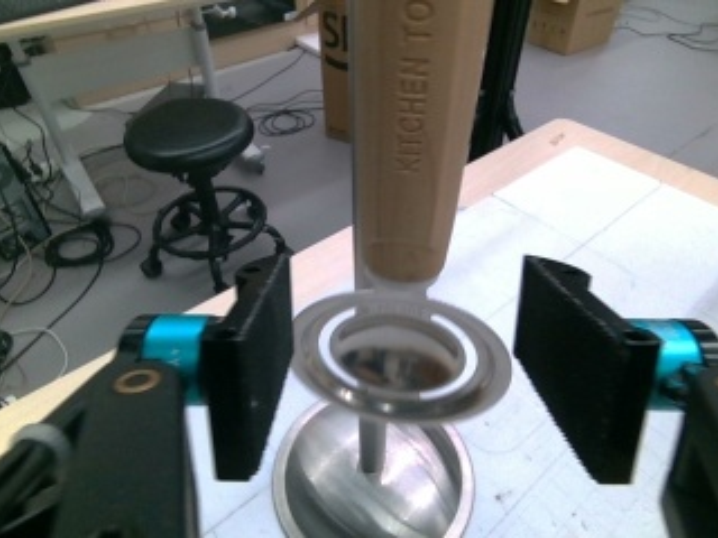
How distant is the long wooden handle at column 420, row 144 from the spot at column 7, row 184 in mm? Use a full sentence. -> The segment joining the spot at column 7, row 184 and the long wooden handle at column 420, row 144 has a length of 1570 mm.
Okay, the spot at column 113, row 175 versus the spot at column 407, row 476: which one's closer to the camera? Use a full sentence. -> Of the spot at column 113, row 175 and the spot at column 407, row 476, the one in front from the camera's view is the spot at column 407, row 476.
How far away from the viewer does the spot at column 615, row 196 sit in mm? Use a full sentence. -> The z-distance from the camera to the spot at column 615, row 196 is 621 mm.
What distance is the long wooden handle at column 420, row 144 from the camera at in mm? Use a full sentence. -> The long wooden handle at column 420, row 144 sits 159 mm from the camera.
